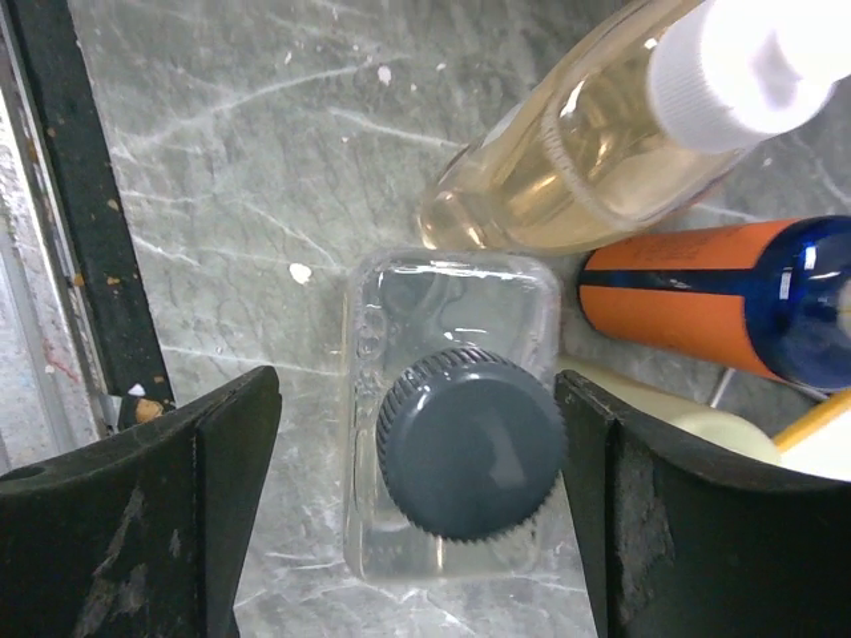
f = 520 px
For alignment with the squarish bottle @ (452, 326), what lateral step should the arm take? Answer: Right 0.7 cm.
